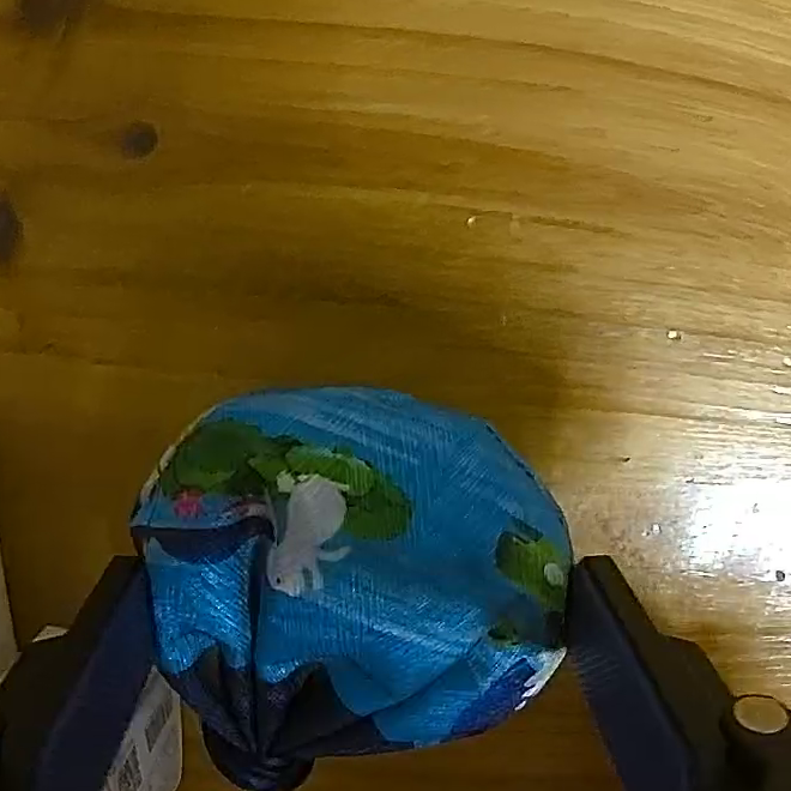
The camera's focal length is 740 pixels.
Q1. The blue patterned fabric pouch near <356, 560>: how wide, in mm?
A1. Somewhere near 63 millimeters.

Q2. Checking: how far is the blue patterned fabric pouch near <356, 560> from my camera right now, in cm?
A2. Estimated at 9.7 centimeters.

